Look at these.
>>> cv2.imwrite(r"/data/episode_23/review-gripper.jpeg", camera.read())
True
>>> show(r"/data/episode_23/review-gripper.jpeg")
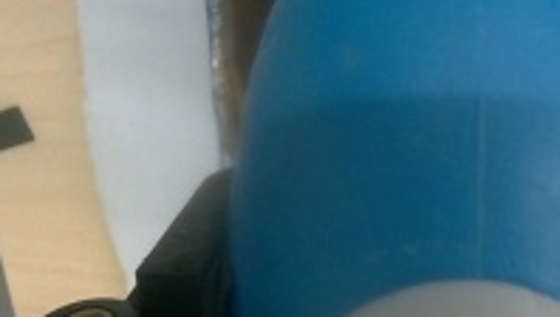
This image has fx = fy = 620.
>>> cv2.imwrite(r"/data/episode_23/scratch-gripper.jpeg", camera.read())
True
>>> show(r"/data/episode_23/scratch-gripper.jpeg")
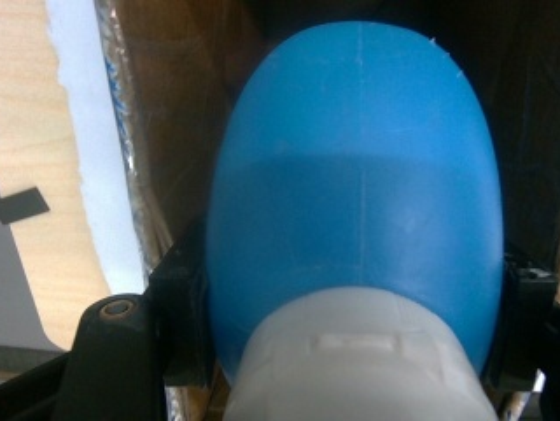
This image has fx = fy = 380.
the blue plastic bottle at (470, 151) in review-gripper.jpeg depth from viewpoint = 6.5 centimetres
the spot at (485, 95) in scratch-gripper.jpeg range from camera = 12.6 centimetres
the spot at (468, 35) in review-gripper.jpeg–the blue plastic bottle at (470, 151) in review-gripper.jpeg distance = 1.4 centimetres
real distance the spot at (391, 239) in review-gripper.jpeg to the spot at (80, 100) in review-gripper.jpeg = 31.0 centimetres
